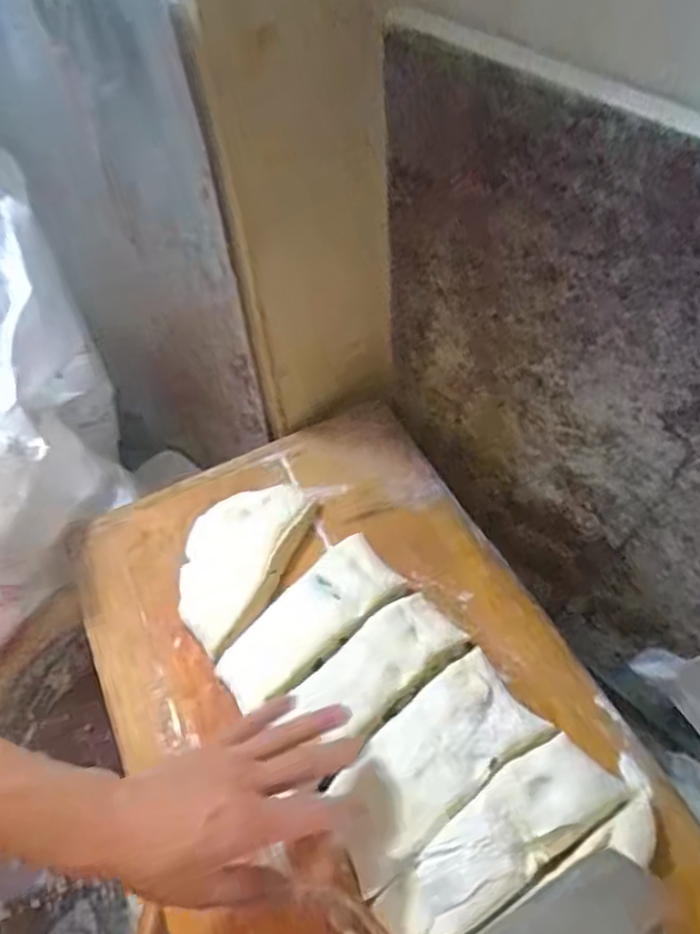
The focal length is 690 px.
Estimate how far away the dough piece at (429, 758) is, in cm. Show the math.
Opposite edges: (364, 895), (553, 725)
True span ≈ 20.4 cm
Apparent span = sqrt((553 - 364)^2 + (895 - 725)^2) = 254 px
Distance = focal length * true span / apparent span = 690 * 20.4 / 254 = 55.4 cm
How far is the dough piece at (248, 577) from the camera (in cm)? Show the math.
Opposite edges: (299, 486), (208, 656)
True span ≈ 18.9 cm
Apparent span = sqrt((299 - 208)^2 + (656 - 486)^2) = 193 px
Distance = focal length * true span / apparent span = 690 * 18.9 / 193 = 67.6 cm
